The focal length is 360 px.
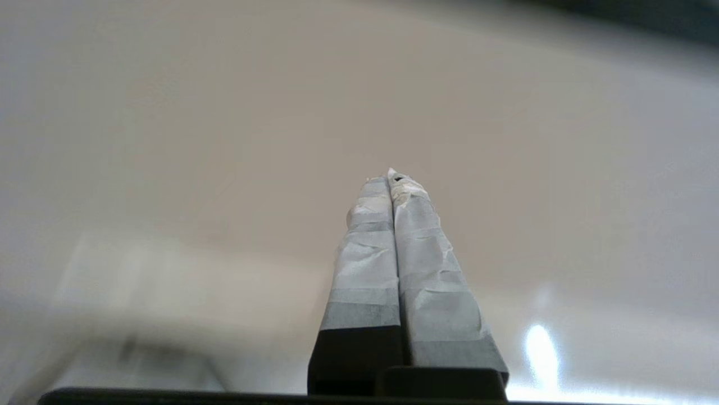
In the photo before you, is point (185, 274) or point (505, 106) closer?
point (185, 274)

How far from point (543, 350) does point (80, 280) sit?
0.852 ft

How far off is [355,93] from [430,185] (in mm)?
79

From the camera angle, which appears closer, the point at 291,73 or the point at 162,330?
the point at 162,330

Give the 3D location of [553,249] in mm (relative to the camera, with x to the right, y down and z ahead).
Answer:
(121, 29, 227)

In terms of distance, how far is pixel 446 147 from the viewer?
23.8cm

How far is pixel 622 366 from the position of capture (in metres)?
0.212

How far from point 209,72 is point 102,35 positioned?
0.074m

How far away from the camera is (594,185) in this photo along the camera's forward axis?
0.244 meters

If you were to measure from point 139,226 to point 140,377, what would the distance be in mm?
79

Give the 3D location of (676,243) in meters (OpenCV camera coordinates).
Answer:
(0.211, 0.027, 0.240)

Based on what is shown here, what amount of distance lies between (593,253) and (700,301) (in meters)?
0.075

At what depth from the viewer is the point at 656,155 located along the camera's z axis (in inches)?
10.15

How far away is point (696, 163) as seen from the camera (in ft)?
0.853

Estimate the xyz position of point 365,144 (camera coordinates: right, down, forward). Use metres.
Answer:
(0.002, -0.038, 0.230)

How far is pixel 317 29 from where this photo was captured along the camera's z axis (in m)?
0.252

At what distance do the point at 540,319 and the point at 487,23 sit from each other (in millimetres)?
214

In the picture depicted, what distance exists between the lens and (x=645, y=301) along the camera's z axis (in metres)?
0.225

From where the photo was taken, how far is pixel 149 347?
18.5 cm

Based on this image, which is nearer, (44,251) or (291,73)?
(44,251)

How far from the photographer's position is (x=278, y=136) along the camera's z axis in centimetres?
22.6
